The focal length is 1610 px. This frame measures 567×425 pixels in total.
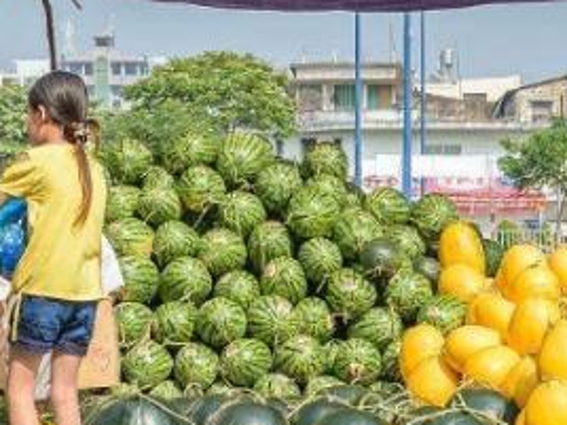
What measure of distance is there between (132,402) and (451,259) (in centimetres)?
245

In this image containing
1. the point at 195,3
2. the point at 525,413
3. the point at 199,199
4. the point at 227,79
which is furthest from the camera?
the point at 227,79

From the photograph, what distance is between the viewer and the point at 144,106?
62.7 m

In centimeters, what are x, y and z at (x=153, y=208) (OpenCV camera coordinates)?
(-66, -2, 815)

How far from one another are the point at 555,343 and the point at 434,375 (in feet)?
2.55

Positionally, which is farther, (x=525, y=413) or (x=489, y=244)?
(x=489, y=244)

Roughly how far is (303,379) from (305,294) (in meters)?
0.53

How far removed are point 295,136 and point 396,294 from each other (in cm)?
6494

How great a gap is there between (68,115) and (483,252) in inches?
130

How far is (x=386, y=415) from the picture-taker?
6806mm

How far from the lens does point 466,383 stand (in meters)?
7.05

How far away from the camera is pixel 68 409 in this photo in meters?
5.96

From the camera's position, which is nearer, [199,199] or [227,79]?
[199,199]

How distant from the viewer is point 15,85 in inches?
2922

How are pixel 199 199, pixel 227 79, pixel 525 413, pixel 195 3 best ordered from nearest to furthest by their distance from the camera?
pixel 525 413 < pixel 199 199 < pixel 195 3 < pixel 227 79

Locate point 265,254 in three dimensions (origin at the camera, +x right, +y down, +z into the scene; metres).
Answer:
(-0.09, 0.21, 8.06)

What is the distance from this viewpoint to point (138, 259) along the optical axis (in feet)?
25.7

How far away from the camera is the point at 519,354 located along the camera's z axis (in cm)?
727

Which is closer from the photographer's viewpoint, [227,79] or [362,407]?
[362,407]

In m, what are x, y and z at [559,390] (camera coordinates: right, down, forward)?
(1.12, 0.72, 6.61)

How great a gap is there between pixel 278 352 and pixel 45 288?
6.96ft

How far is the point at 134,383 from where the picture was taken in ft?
24.3

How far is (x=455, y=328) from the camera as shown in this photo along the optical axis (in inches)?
307
